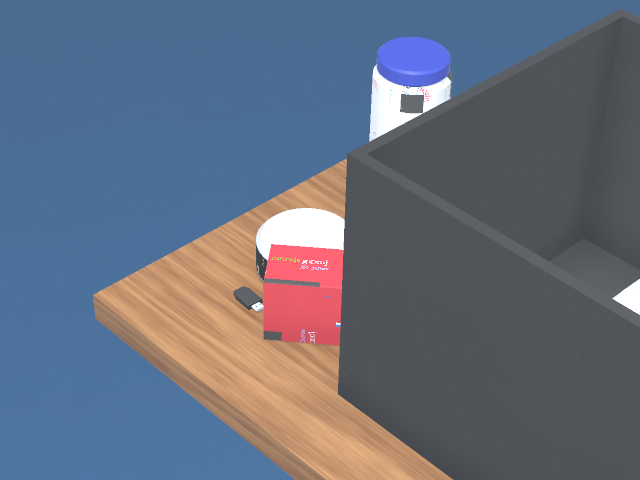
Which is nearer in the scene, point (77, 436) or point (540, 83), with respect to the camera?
point (540, 83)

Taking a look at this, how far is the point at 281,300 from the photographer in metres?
1.043

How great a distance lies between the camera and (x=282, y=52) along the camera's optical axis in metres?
3.120

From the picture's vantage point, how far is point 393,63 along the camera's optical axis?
1146 millimetres

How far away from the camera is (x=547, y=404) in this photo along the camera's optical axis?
2.775 ft

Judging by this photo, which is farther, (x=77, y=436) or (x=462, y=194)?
(x=77, y=436)

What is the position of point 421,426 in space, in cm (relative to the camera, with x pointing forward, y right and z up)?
(95.9, 7.2, -13.2)

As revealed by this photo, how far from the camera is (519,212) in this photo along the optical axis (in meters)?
1.074

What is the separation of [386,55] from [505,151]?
187mm

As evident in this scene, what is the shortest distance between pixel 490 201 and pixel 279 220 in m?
0.195

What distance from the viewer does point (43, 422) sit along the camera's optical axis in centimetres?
217.3

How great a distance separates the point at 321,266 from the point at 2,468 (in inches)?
47.29

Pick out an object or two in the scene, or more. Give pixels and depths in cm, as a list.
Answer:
- plug (248, 298): 110.2 cm

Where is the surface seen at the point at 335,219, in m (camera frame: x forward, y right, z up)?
(1.139, 0.013, 0.017)

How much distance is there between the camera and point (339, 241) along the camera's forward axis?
111.6cm

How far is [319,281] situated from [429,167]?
5.58 inches

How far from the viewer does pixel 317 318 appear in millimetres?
1051

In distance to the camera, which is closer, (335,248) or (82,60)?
(335,248)
